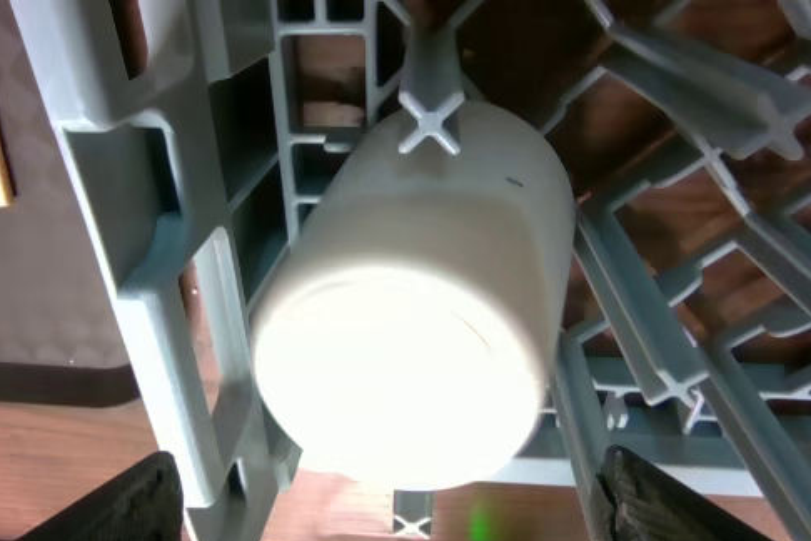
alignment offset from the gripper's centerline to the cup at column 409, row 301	right by 0.6 centimeters, up by 3.1 centimeters
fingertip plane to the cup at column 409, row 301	1.6 centimeters
